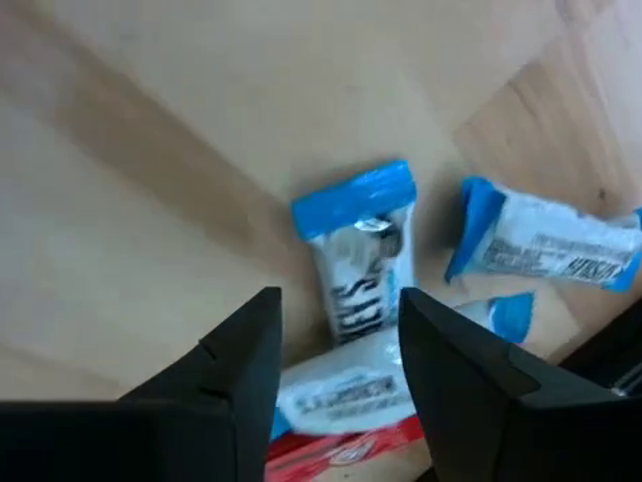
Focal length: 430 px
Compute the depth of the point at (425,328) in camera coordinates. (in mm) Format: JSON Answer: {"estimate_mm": 89}
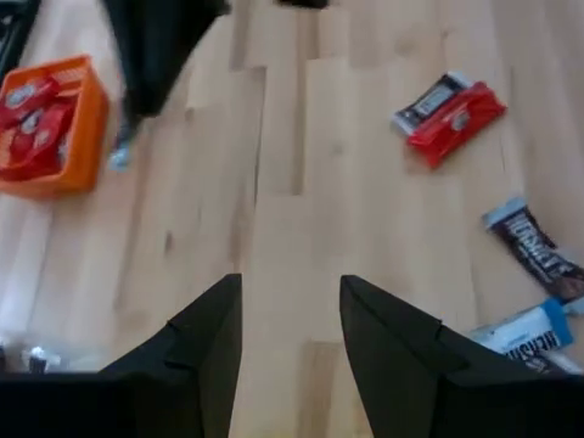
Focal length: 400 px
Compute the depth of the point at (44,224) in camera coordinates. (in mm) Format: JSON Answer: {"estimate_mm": 405}
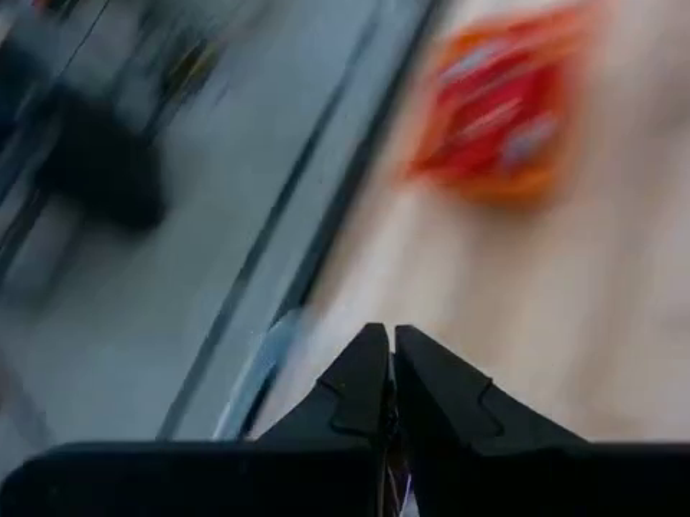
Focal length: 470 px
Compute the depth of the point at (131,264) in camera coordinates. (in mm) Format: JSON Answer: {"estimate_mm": 2257}
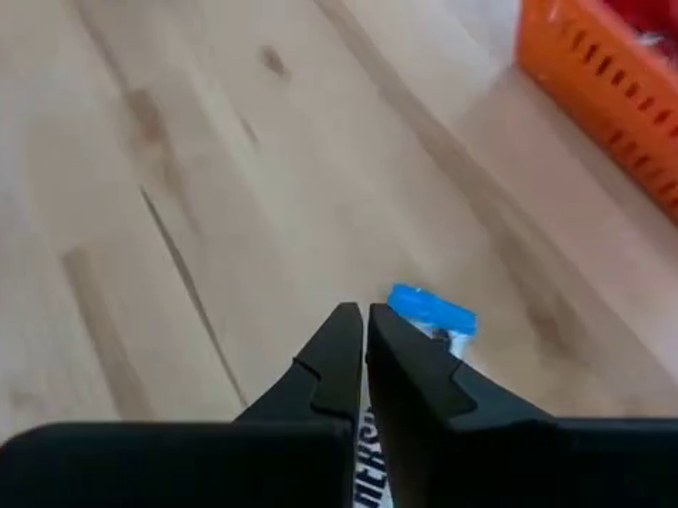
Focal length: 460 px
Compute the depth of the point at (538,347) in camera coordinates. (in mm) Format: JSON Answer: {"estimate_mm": 180}
